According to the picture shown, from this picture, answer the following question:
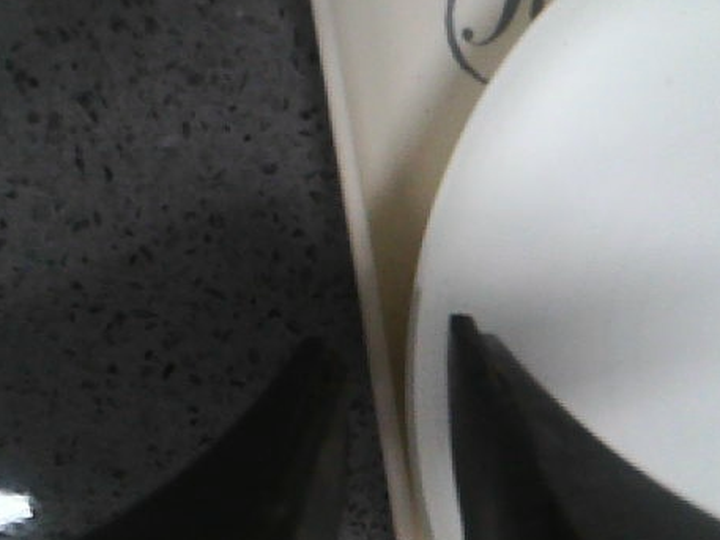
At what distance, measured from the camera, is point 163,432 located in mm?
142

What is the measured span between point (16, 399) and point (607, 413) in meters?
0.111

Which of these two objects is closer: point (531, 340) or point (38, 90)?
point (38, 90)

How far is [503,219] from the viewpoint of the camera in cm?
15.0

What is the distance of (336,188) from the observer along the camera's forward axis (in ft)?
0.480

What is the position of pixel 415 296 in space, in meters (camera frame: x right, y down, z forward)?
(0.010, 0.005, 0.140)

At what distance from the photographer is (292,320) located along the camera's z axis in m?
0.146

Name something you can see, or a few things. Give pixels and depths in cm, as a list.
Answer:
- plate (681, 232): 16.2 cm

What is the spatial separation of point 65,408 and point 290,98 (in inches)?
2.65

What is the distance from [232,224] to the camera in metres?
0.143

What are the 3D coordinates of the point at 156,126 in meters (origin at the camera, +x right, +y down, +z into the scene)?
(-0.036, -0.026, 0.139)

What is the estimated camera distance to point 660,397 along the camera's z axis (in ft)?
0.534

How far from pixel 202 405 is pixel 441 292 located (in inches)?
1.88

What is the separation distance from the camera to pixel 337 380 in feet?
0.372

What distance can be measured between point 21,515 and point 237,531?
0.275 feet

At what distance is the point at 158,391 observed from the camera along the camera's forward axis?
14.2 cm
